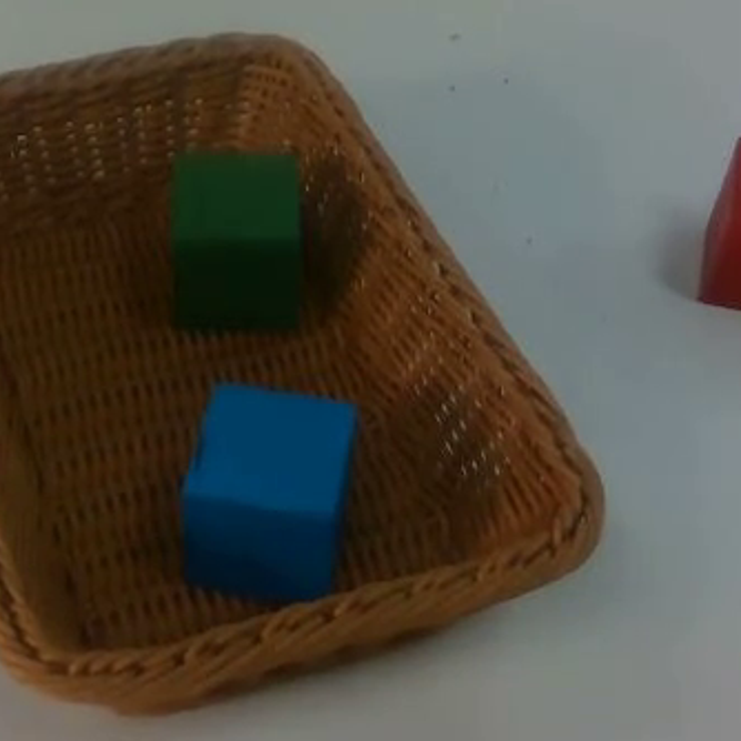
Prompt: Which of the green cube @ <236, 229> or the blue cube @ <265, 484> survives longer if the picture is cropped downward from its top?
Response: The blue cube.

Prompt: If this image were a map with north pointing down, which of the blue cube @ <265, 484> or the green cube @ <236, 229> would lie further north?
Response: The blue cube.

